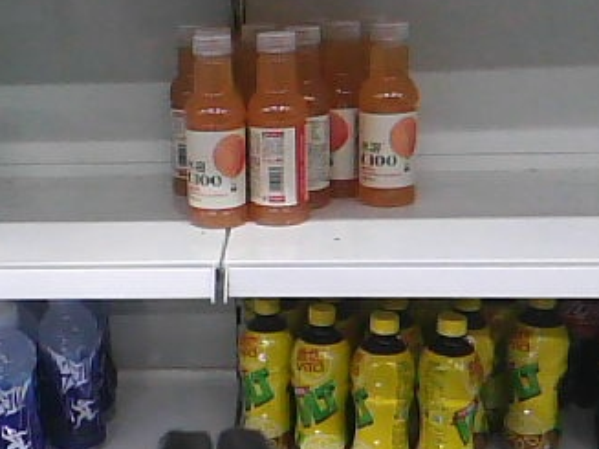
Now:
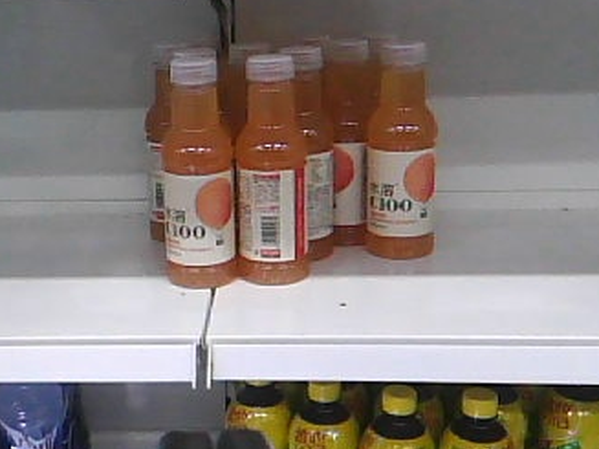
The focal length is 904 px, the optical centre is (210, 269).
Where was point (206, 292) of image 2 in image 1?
[222, 231]
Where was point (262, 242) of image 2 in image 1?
[270, 189]
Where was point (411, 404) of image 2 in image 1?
[394, 325]
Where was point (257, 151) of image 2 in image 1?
[265, 112]
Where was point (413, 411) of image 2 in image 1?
[395, 331]
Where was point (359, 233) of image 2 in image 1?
[352, 187]
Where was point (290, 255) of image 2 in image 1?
[293, 200]
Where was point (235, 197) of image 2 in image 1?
[246, 151]
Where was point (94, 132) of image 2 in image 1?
[123, 103]
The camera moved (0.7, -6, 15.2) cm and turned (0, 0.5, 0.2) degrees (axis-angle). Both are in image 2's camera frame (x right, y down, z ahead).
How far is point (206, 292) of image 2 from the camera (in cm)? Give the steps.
Same point in image 1: (222, 231)
Lens distortion: small
With the camera's turn undone = (222, 231) rotated by (0, -0.5, -0.2) degrees = (214, 231)
Parallax in y = 231 - 292 = -61 px
Pixels from centre = 231 - 269 = -38 px
Depth = (focal length × move down - pixels from centre × move ahead) / parallax = (904 × (-6) - (-38) × 15.2) / (-61) = (-5424 - (-577.6)) / (-61) = -4846.4 / (-61) = 79.4 cm
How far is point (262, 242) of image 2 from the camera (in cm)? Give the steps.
Same point in image 1: (270, 189)
Lens distortion: small
With the camera's turn undone = (270, 189) rotated by (0, -0.5, -0.2) degrees = (262, 189)
Parallax in y = 189 - 242 = -53 px
Pixels from centre = 189 - 269 = -80 px
Depth = (focal length × move down - pixels from centre × move ahead) / parallax = (904 × (-6) - (-80) × 15.2) / (-53) = (-5424 - (-1216)) / (-53) = -4208 / (-53) = 79.4 cm
